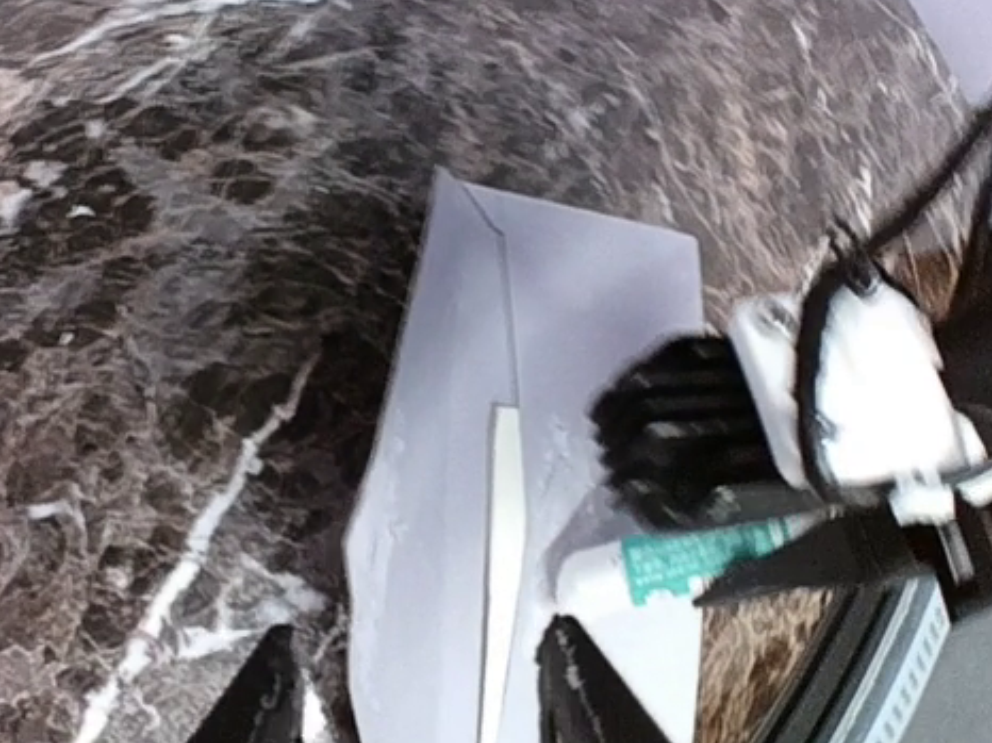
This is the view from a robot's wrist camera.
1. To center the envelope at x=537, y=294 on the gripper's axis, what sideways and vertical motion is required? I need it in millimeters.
The alignment correction needed for the envelope at x=537, y=294 in the gripper's frame is 40 millimeters to the right and 21 millimeters down.
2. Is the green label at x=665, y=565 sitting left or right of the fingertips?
Pretty sure it's right.
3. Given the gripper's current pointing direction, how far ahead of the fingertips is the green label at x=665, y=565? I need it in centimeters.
8.1 centimeters ahead.
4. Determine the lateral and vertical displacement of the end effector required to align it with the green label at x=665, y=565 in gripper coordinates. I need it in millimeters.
Shift 74 millimeters to the right and 75 millimeters down.
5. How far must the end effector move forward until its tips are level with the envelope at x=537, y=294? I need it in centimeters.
Roughly 15.6 centimeters.
